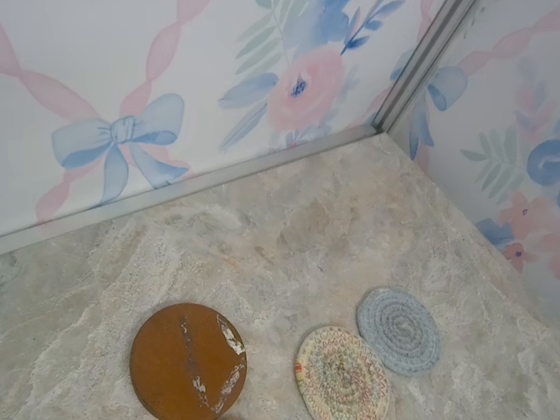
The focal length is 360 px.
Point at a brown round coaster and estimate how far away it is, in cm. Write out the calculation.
Pixel: (186, 349)
Endpoints: (130, 365), (246, 365)
Size in the image = 246 − 130 = 116 px
Real size ≈ 10.5 cm
Distance from the camera = focal length × real size ÷ size in the image = 360 × 10.5 ÷ 116 = 32.6 cm
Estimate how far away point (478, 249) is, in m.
0.548
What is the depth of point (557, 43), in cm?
48.1
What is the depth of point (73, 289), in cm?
35.1
